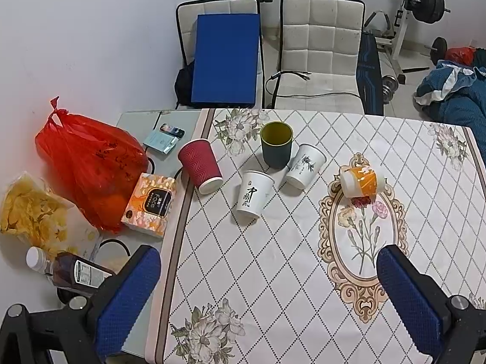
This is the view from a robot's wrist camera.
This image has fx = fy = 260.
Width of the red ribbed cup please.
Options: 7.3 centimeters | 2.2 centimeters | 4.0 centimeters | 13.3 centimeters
7.3 centimeters
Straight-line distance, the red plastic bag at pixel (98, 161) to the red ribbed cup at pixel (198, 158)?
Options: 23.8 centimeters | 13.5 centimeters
23.8 centimeters
